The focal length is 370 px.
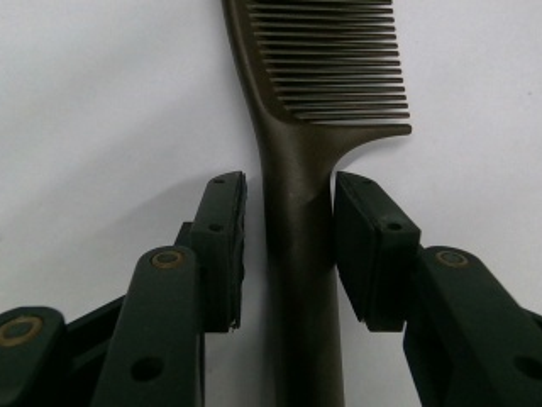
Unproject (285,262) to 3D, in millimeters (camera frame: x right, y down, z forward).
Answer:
(4, 15, 92)

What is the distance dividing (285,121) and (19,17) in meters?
0.085

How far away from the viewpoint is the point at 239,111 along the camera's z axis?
111mm

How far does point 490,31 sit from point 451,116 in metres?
0.030

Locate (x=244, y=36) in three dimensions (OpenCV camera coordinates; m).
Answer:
(-0.007, -0.043, 0.094)

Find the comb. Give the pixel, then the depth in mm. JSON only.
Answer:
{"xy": [331, 68], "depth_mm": 98}

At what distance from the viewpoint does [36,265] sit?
0.347ft

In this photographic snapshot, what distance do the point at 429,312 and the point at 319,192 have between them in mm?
39

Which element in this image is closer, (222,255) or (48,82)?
(222,255)

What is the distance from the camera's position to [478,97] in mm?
118

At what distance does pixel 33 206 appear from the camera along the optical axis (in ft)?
0.347

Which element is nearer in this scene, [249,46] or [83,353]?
[83,353]

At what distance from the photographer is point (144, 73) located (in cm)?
10.8

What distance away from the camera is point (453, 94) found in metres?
0.117

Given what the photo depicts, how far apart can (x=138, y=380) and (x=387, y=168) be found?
0.093 m

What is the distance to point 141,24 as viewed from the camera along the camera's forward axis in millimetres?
108

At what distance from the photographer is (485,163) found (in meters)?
0.118

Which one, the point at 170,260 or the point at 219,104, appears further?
the point at 219,104
